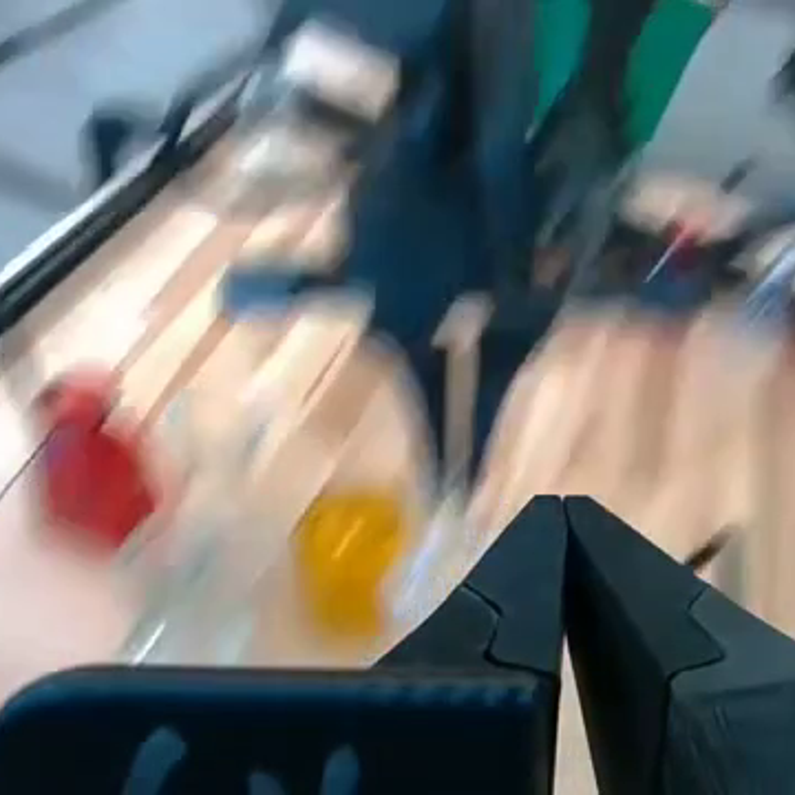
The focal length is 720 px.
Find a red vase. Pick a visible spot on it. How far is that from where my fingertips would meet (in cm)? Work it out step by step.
Where the fingertips would meet: at (569, 529), depth ≈ 11.0 cm
Red vase: at (85, 469), depth ≈ 38.7 cm
Ahead = object depth − fingertip depth = 38.7 − 11.0 = 27.7 cm
Right of the fingertips ≈ -23.8 cm
Down from the fingertips ≈ 1.6 cm
Total distance = √(ahead² + right² + down²) = √(27.7² + (-23.8)² + 1.6²) = 36.6 cm
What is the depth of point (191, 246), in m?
0.652
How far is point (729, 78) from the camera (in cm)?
264.6
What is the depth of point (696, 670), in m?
0.058
